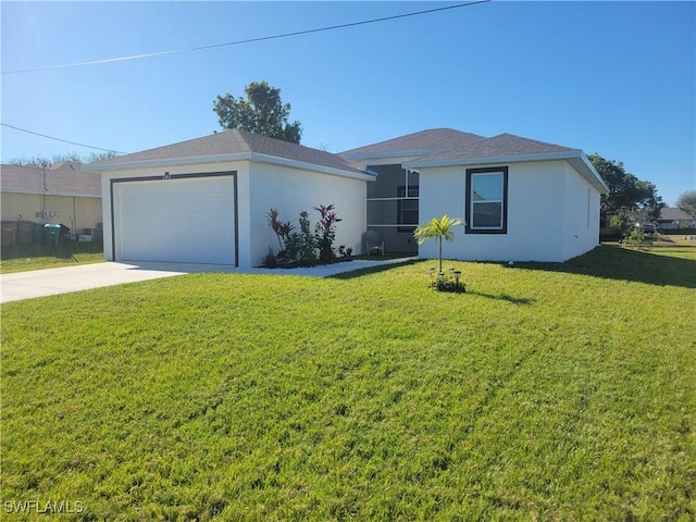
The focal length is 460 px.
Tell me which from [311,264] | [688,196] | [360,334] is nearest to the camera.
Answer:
[360,334]

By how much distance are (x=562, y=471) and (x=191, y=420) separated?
2.76 meters

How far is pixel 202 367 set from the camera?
457 centimetres

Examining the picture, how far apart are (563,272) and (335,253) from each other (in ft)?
23.5

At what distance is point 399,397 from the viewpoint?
13.1ft

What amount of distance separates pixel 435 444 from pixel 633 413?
1709mm

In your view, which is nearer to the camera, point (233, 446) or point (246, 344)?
point (233, 446)

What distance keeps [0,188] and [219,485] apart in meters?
21.9

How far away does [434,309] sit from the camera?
21.4 ft

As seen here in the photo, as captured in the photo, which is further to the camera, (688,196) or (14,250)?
(688,196)

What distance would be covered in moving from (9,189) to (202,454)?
70.8 ft

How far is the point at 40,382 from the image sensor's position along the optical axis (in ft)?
14.3

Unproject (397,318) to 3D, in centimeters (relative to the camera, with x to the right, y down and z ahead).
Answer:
(65, 75, 607)

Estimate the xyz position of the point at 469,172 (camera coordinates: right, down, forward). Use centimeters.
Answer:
(324, -237, 1227)

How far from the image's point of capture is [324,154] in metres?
17.2

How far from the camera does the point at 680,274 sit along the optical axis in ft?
35.2

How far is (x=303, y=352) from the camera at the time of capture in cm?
487

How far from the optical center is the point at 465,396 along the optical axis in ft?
13.1

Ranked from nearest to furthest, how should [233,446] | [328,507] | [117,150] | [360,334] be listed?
[328,507] < [233,446] < [360,334] < [117,150]

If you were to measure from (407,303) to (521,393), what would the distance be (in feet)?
9.56

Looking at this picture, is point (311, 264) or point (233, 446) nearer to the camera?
point (233, 446)

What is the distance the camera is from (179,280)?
29.5ft

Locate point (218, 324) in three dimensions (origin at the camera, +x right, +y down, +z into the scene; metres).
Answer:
(-1.63, 0.80, 5.78)
